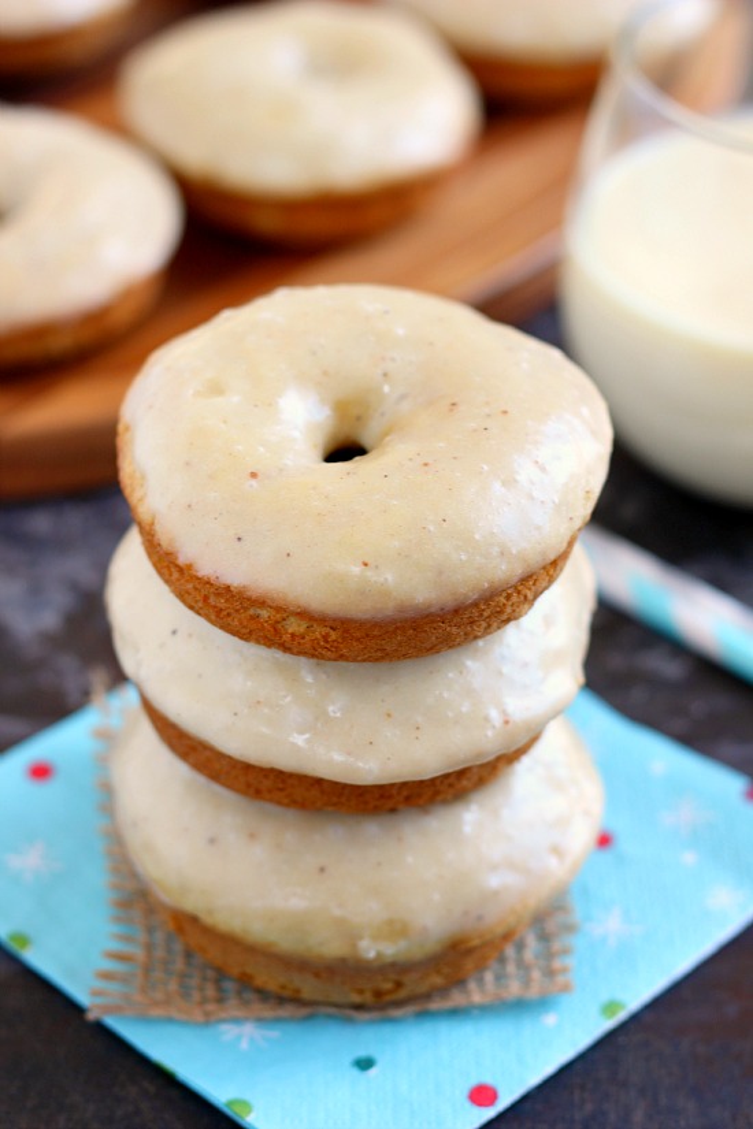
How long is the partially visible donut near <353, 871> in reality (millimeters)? 77 millimeters
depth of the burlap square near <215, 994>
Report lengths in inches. 15.4 inches
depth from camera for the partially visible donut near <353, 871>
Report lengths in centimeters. 38.0 centimeters
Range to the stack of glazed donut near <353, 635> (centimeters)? 34.5 centimeters
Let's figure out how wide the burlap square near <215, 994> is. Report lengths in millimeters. 82 millimeters
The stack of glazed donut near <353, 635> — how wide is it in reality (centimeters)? 7.8 centimeters
